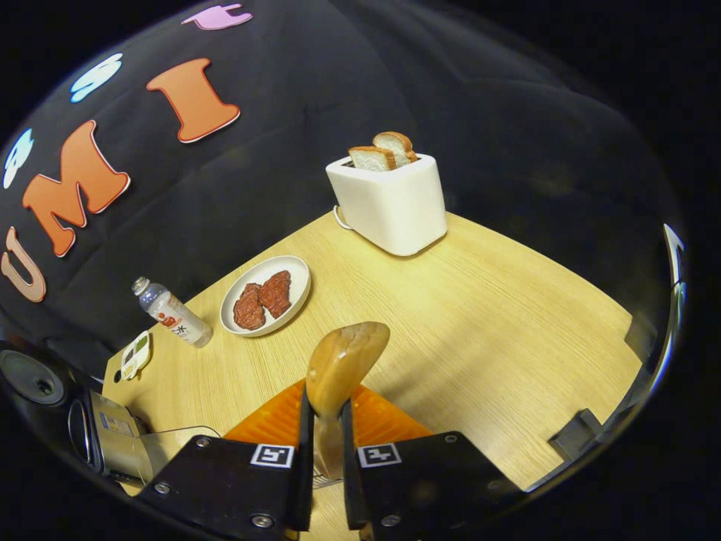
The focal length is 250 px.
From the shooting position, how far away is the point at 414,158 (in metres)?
0.31

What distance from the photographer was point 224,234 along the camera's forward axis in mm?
540

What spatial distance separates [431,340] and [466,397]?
92 mm

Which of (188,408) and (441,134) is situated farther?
(441,134)

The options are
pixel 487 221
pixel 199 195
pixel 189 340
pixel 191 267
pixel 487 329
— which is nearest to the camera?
pixel 487 329

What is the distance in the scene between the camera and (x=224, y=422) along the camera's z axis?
0.781 ft

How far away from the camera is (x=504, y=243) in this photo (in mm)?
345

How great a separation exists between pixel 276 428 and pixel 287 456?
0.080 feet

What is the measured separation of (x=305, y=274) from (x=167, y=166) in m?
0.44

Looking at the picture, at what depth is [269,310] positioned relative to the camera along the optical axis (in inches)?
14.90

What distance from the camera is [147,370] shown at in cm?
36.0

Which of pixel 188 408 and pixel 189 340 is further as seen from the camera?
pixel 189 340

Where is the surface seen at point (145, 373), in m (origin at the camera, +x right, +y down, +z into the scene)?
(-0.511, 0.291, 0.353)

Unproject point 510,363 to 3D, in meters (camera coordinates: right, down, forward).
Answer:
(0.171, 0.112, 0.210)

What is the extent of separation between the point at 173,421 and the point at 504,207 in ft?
3.18

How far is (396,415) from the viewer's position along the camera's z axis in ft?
0.31

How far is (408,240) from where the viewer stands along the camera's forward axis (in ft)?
1.16
